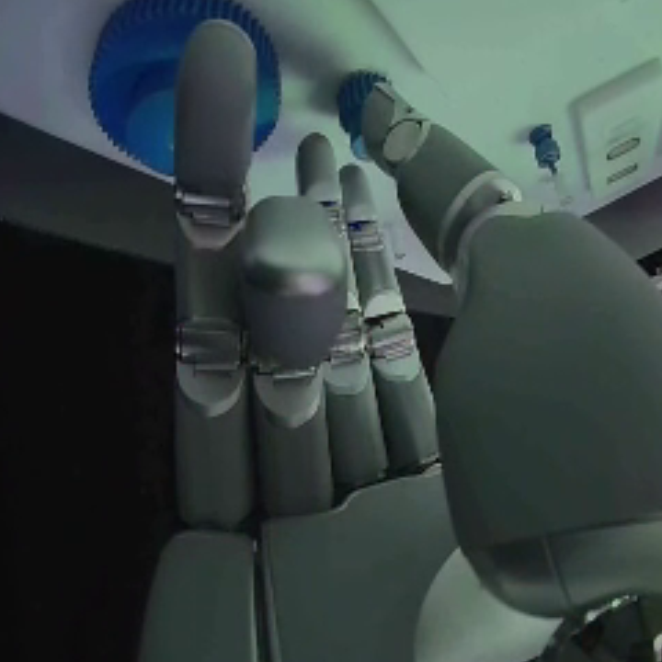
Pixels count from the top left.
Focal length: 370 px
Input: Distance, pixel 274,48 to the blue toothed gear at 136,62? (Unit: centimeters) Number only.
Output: 4.3
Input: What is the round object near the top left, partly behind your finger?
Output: It is a large blue gear with teeth around its rim.
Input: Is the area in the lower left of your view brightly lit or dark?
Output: It is very dark, almost completely black.
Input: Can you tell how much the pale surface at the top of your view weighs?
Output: No, I can't tell its weight from this photo.
